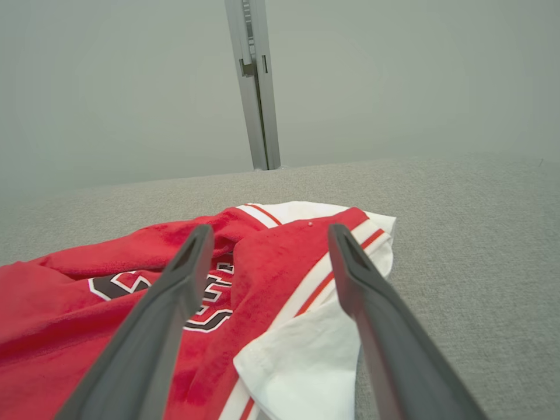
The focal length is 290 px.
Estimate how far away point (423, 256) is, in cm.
24.4
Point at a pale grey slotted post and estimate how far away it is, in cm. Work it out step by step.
Position in the image: (248, 31)
Edges: (239, 85), (272, 82)
Apparent span = √((272 - 239)² + (85 - 82)²) = 33 px
Actual span ≈ 7.4 cm
Distance = focal length · actual span / apparent span = 290 · 7.4 / 33 = 65.0 cm
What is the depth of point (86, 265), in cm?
26.0
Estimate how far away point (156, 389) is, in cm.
6.0
